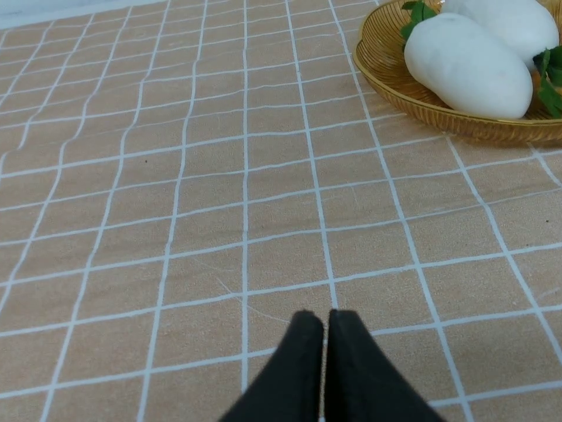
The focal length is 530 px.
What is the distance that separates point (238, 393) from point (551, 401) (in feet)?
0.450

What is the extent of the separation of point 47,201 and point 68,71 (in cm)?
22.4

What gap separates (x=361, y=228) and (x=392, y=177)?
53 mm

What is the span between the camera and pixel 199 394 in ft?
0.821

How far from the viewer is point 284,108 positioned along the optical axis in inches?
17.18

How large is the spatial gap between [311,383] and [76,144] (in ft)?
1.334

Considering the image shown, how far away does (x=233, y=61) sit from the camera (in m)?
0.518

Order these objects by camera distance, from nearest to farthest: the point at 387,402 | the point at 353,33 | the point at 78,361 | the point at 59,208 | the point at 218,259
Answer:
the point at 387,402
the point at 78,361
the point at 218,259
the point at 59,208
the point at 353,33

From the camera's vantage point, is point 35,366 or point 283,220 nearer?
point 35,366

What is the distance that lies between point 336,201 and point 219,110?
0.164 meters

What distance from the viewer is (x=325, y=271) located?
11.53 inches

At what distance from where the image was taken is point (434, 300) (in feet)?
0.871

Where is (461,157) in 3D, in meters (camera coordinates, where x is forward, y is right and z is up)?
(0.347, 0.120, 0.036)

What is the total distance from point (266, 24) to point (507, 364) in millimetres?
453

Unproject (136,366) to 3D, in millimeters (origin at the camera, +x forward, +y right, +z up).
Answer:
(269, -72, -78)

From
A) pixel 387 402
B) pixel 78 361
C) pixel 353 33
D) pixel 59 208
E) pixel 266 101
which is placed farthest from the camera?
pixel 353 33

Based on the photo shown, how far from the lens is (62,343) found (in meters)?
0.289

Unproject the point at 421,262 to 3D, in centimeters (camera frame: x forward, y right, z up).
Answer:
(28.6, 7.7, -2.8)

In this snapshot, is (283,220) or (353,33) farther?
(353,33)

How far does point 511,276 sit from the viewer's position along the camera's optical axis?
26.8cm

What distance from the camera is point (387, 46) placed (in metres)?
0.444

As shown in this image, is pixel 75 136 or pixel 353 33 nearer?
pixel 75 136

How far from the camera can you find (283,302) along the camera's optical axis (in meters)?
0.282
